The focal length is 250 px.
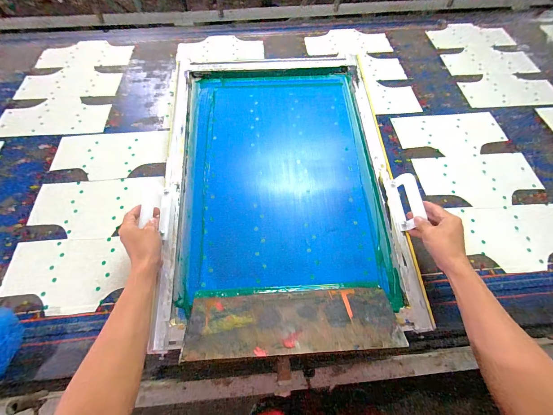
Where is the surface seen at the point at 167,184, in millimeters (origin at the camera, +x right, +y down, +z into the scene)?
(-247, -53, 575)

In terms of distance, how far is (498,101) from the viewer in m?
0.83

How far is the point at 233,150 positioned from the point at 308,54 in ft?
1.94

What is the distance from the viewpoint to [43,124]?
30.87 inches

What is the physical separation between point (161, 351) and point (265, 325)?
191mm

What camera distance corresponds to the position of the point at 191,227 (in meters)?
0.56

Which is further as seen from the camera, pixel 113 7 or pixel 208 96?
pixel 113 7

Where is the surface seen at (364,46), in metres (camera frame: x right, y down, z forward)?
(0.341, -0.622, 0.980)

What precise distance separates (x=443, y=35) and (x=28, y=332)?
1.59 m

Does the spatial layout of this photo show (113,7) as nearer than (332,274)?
No

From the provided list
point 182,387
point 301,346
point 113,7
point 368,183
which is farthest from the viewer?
point 113,7

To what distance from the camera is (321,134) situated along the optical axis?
0.67 metres

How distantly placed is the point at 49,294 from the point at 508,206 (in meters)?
1.08

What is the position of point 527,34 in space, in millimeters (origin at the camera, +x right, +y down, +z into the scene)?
(1001, -688, 1010)

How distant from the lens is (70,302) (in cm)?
52.8

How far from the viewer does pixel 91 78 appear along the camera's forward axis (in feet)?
2.95

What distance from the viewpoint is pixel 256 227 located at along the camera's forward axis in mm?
566

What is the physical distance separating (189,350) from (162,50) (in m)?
1.08

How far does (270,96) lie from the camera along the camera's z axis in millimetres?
719

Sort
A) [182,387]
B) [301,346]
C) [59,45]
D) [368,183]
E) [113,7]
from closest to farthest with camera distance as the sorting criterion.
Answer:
[301,346] → [182,387] → [368,183] → [59,45] → [113,7]

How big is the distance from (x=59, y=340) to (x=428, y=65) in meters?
1.32

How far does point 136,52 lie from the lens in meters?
0.99

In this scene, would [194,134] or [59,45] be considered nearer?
[194,134]
